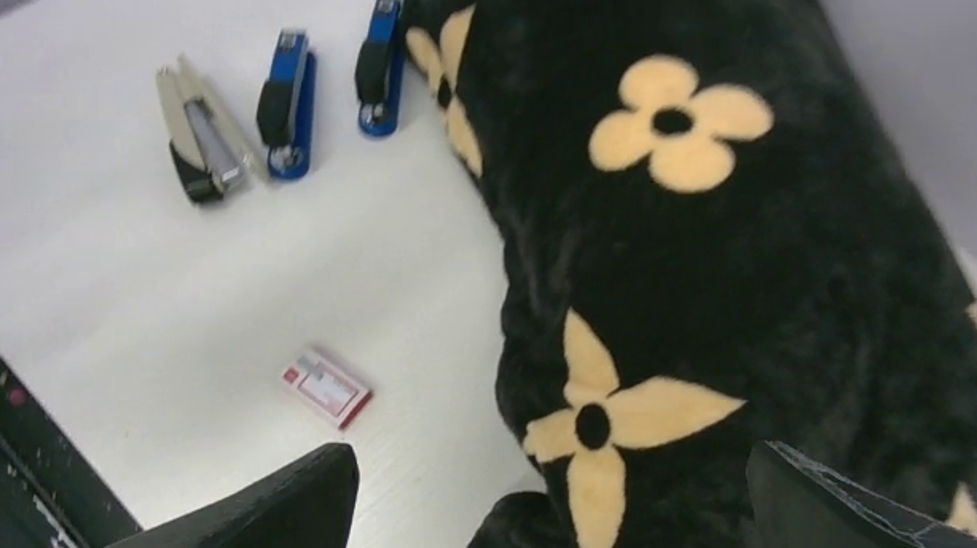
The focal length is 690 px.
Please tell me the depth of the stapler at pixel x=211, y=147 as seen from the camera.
606 mm from the camera.
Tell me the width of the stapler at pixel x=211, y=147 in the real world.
Around 56 mm across.
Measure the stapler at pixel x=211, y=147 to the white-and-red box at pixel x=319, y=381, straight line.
Around 239 mm, point to point.
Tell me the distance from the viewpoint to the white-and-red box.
It's roughly 564 mm from the lens.
